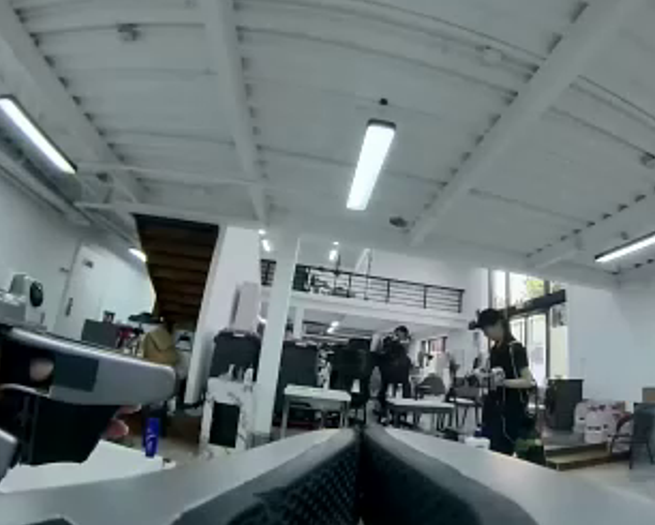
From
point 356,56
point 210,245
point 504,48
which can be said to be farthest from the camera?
point 210,245

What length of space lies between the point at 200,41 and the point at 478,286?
680.9 centimetres

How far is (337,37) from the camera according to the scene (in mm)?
1878

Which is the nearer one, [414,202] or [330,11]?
[330,11]

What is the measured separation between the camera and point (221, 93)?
2.248 meters

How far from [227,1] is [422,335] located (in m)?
7.107

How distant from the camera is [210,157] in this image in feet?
11.370

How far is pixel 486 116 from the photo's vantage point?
7.382 feet

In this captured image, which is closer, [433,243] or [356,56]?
[356,56]

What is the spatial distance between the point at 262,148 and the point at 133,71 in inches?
54.46

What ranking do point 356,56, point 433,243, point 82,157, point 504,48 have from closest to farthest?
1. point 504,48
2. point 356,56
3. point 82,157
4. point 433,243

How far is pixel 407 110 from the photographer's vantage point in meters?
2.386

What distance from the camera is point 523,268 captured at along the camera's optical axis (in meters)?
4.539

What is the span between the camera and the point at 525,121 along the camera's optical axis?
1.917 metres

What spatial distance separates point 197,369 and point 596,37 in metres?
5.005

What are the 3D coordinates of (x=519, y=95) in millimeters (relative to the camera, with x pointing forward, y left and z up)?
(1917, -1334, 1200)

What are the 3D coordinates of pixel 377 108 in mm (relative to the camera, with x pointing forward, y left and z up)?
(2433, -387, 1240)

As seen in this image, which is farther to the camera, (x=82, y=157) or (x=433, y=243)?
(x=433, y=243)

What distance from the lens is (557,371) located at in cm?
538.9

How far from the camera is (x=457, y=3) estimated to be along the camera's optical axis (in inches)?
57.79

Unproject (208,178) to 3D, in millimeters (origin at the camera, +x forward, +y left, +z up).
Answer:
(3423, 1304, 907)

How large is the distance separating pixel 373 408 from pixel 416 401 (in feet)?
3.046

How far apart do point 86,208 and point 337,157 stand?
430.5 centimetres
